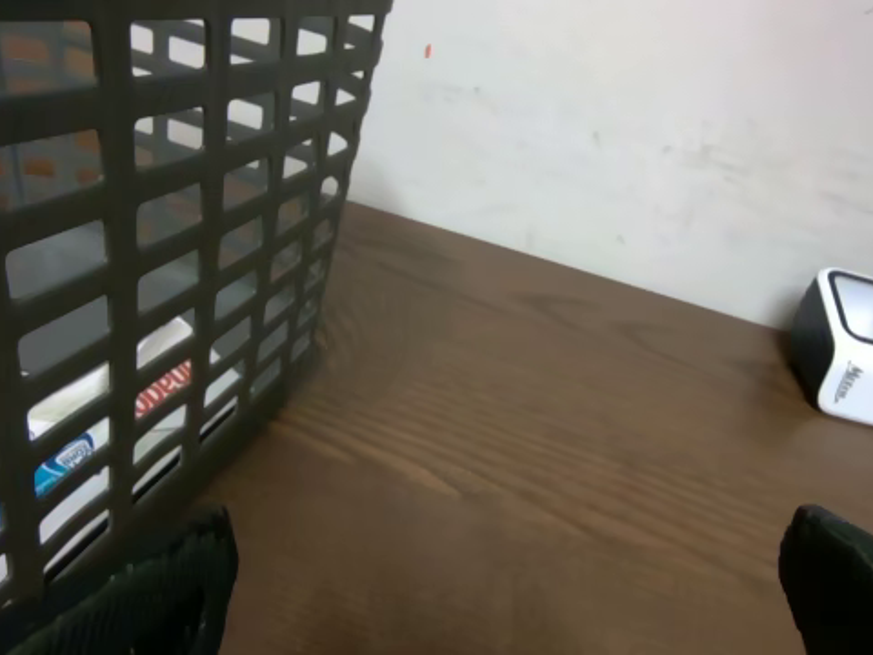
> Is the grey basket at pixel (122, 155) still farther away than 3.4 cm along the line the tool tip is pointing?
Yep.
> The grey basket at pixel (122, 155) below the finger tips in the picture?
Nope.
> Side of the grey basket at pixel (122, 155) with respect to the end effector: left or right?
Left.
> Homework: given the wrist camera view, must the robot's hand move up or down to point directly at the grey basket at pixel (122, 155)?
Up.
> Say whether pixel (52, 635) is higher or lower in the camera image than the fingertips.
Lower.
